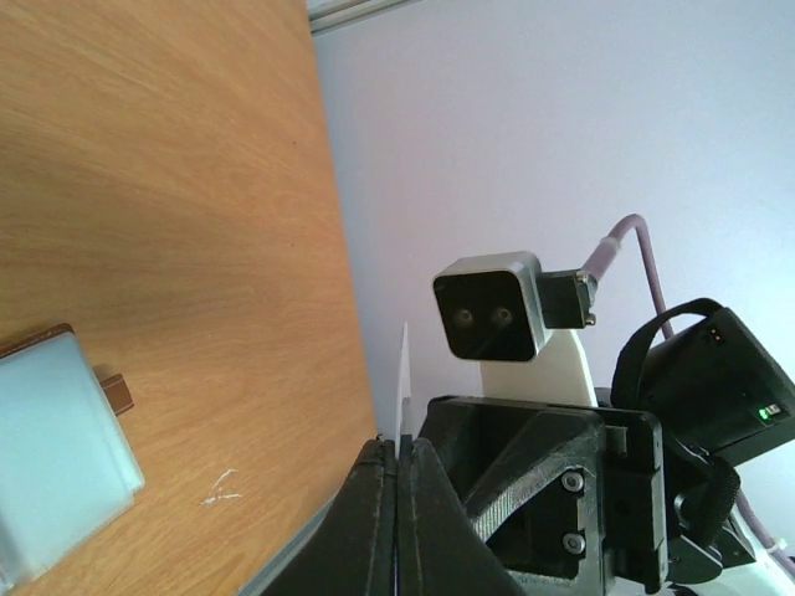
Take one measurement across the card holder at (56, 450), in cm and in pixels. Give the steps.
Real span ≈ 10.6 cm
Opposite edges: (72, 330), (72, 550)
Span in pixels = 550 - 330 = 220 px
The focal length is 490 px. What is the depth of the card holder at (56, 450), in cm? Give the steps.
Depth = focal length * real span / span in pixels = 490 * 10.6 / 220 = 23.6 cm
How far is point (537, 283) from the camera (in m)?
0.188
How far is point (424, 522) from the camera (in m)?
0.063
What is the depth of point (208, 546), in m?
0.342
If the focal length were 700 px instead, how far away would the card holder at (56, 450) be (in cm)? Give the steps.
Depth = focal length * real span / span in pixels = 700 * 10.6 / 220 = 33.7 cm
